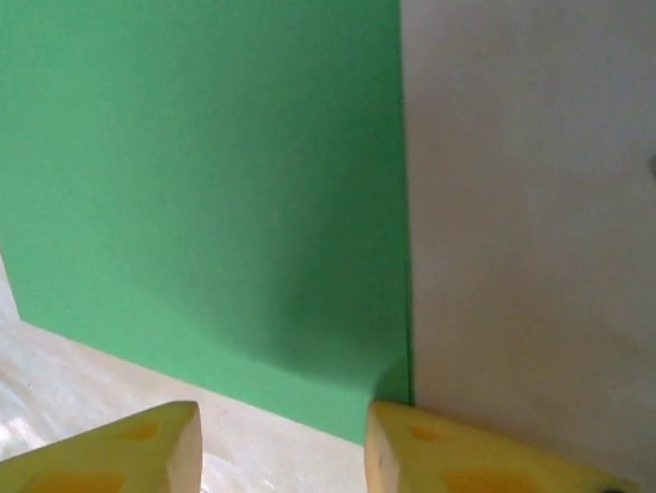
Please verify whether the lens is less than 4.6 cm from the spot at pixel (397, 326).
nope

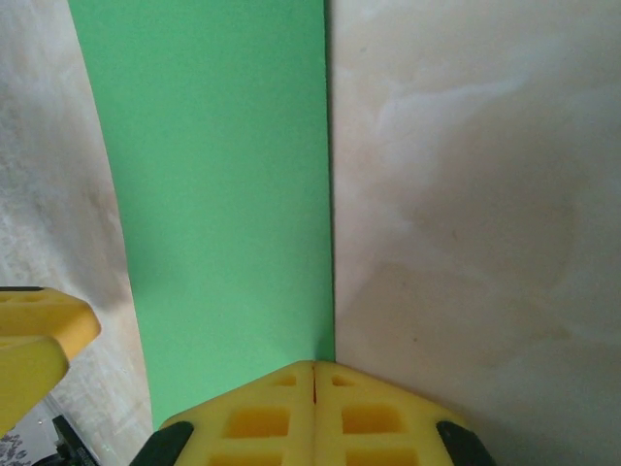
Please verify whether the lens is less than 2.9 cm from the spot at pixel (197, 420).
nope

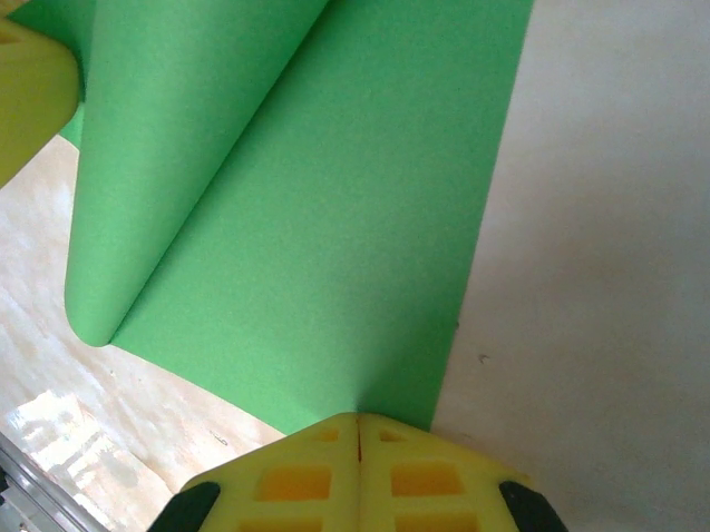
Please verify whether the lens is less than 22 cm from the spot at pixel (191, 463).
yep

